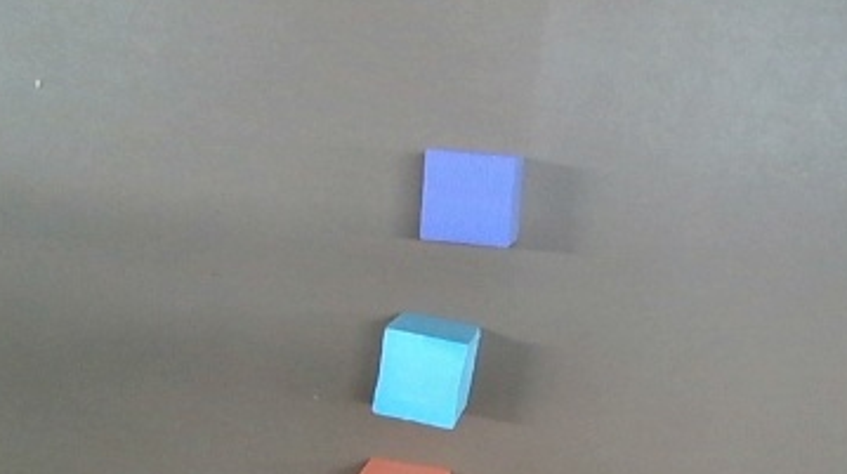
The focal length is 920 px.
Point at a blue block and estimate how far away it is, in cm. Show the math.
Position in the image: (428, 364)
Opposite edges: (415, 420), (436, 316)
Size in pixels = √((436 − 415)² + (420 − 316)²) = 106 px
Actual size ≈ 7.9 cm
Depth = focal length × actual size ÷ size in pixels = 920 × 7.9 ÷ 106 = 68.6 cm
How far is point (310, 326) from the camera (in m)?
0.688
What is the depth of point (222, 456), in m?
0.710
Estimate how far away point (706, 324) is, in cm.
66.1
